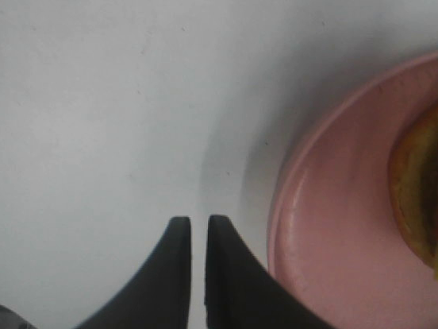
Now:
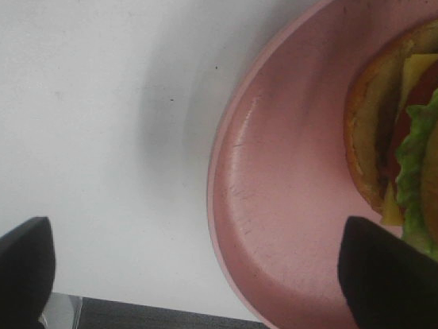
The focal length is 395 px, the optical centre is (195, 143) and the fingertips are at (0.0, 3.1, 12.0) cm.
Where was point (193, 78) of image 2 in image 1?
[246, 153]
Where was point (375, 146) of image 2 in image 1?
[421, 208]
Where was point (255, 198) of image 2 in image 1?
[310, 257]
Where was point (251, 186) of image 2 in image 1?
[307, 248]
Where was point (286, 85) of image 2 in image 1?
[332, 156]
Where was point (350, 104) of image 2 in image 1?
[393, 169]
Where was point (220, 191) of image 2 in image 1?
[278, 252]
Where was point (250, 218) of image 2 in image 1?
[306, 275]
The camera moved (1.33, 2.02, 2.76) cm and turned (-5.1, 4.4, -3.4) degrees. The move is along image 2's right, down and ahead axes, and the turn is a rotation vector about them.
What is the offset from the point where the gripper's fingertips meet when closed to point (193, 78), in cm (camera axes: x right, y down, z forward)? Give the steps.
Same point in image 1: (246, 153)
Lens distortion: small
Without the rotation = (246, 153) rotated by (5.1, -4.4, 3.4) degrees = (216, 120)
Parallax in y = 120 - 78 = 42 px
Pixels from centre = 120 - 143 = -23 px
Depth = (focal length * move down - pixels from centre * move ahead) / parallax = (395 * 2.02 - (-23) * 2.76) / 42 = (797.9 - (-63.48)) / 42 = 861.38 / 42 = 20.5 cm
Right of the camera = (x - centre x) * depth / focal length = (193 - 195) * 20.5 / 395 = -0.1 cm
Down from the camera = (y - centre y) * depth / focal length = (78 - 143) * 20.5 / 395 = -3.4 cm
From the fingertips = (right, down, depth) - fingertips = (-0.1, -3.4, 20.5) - (0.0, 3.1, 12.0) = (-0.1, -6.5, 8.5) cm
Would closing now pinch that exact spot? no
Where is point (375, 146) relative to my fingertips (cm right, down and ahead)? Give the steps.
Same point in image 1: (421, 208)
Lens distortion: small
Without the rotation = (421, 208) rotated by (5.1, -4.4, 3.4) degrees = (377, 182)
Parallax in y = 182 - 146 = 36 px
Pixels from centre = 182 - 143 = 39 px
Depth = (focal length * move down - pixels from centre * move ahead) / parallax = (395 * 2.02 - 39 * 2.76) / 36 = (797.9 - 107.64) / 36 = 690.26 / 36 = 19.2 cm
Right of the camera = (x - centre x) * depth / focal length = (375 - 195) * 19.2 / 395 = 8.7 cm
Down from the camera = (y - centre y) * depth / focal length = (146 - 143) * 19.2 / 395 = 0.1 cm
From the fingertips = (right, down, depth) - fingertips = (8.7, 0.1, 19.2) - (0.0, 3.1, 12.0) = (8.7, -3.0, 7.2) cm
Would closing now pinch that exact spot? no
